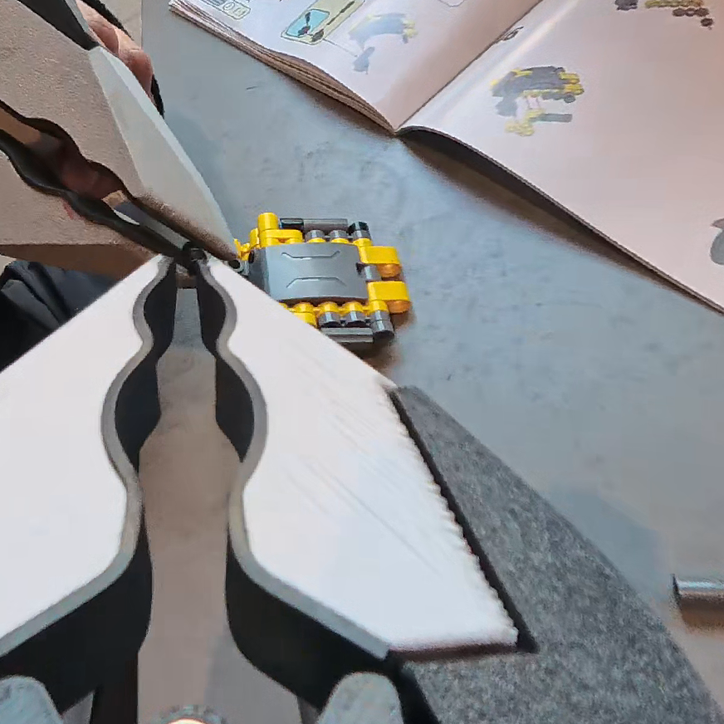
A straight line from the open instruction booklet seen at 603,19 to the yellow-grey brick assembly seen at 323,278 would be 5.2 in long.
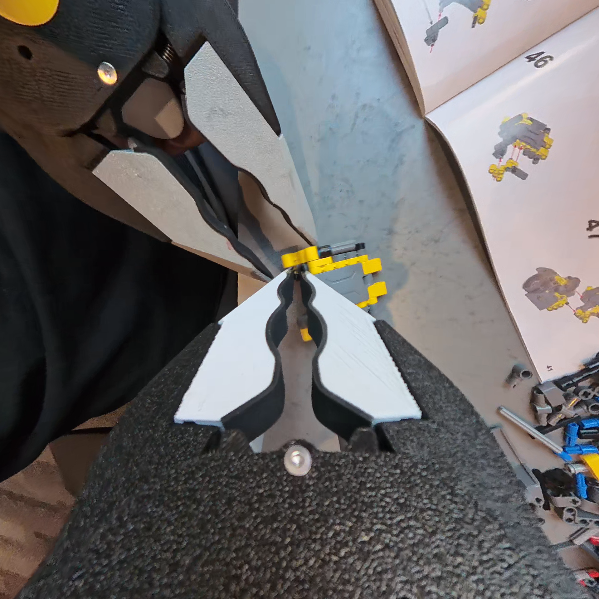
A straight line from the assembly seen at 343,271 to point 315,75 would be 4.7 in long.
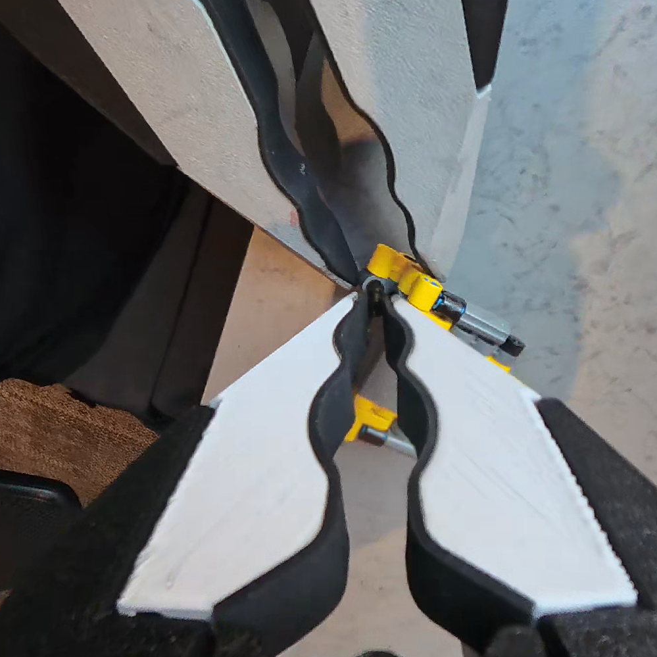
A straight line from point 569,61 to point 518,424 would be 4.4 in long.
